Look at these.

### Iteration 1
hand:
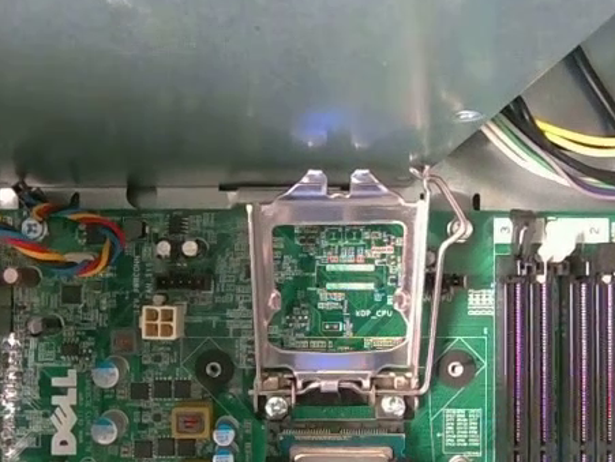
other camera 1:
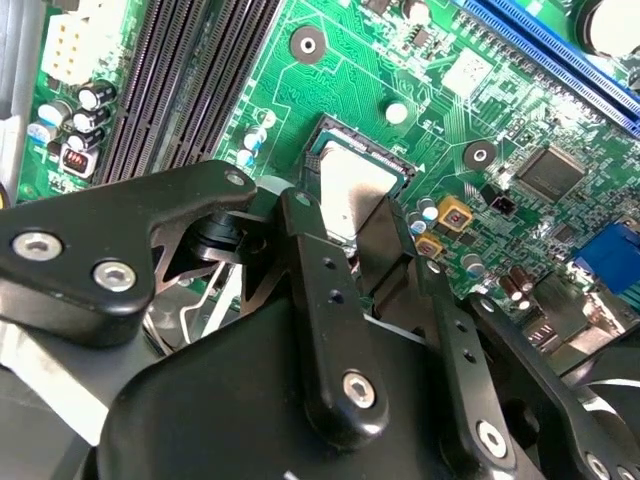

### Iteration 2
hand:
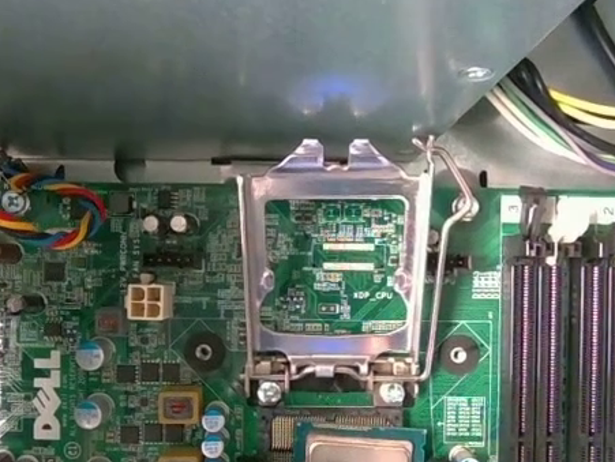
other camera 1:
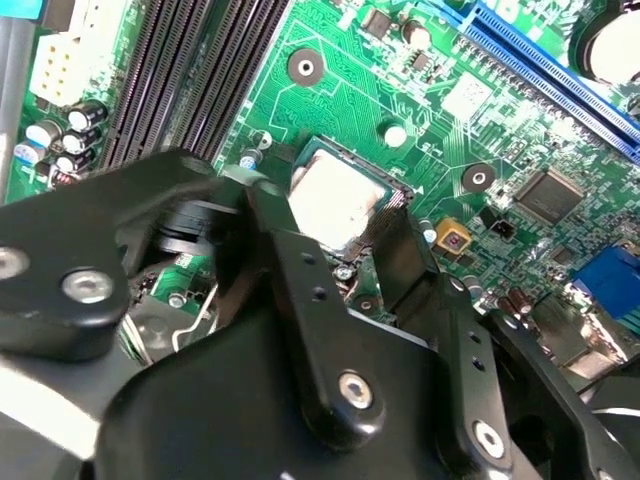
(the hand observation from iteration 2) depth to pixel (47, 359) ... 15.3 centimetres.
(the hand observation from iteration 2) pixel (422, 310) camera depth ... 14.2 centimetres.
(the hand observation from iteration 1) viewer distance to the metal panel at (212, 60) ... 7.7 centimetres.
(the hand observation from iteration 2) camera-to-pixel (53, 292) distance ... 15.5 centimetres.
